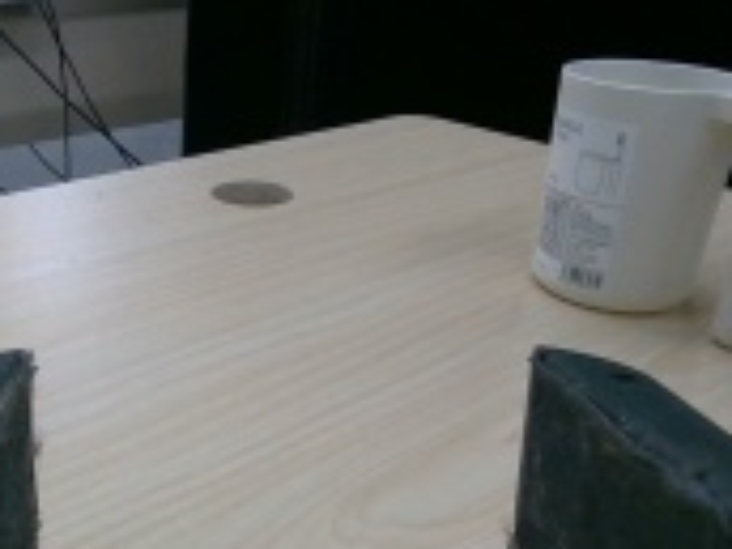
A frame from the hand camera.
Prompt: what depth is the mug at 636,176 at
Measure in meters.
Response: 0.399 meters.

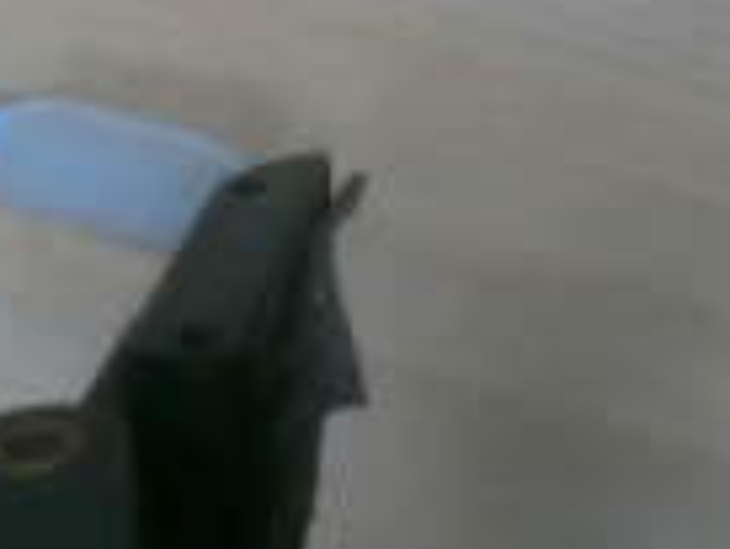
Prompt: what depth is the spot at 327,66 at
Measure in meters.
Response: 0.137 meters.

